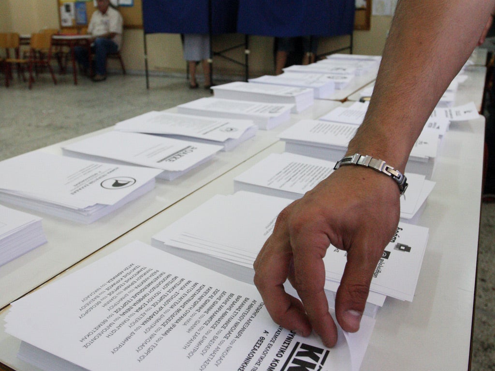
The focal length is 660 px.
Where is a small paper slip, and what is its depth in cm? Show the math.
Pixel: (311, 174)
Edges: (238, 176), (428, 194)
Size in the image = √((428 − 238)² + (194 − 176)²) = 191 px
Real size ≈ 21.8 cm
Distance = focal length × real size / size in the image = 660 × 21.8 / 191 = 75.3 cm
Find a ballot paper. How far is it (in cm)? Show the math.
Pixel: (259, 226)
Edges: (156, 234), (419, 266)
Size in the image = √((419 − 156)² + (266 − 234)²) = 265 px
Real size ≈ 24.3 cm
Distance = focal length × real size / size in the image = 660 × 24.3 / 265 = 60.5 cm
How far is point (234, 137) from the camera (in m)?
0.93
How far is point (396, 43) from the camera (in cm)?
54.1
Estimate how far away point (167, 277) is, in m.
0.54
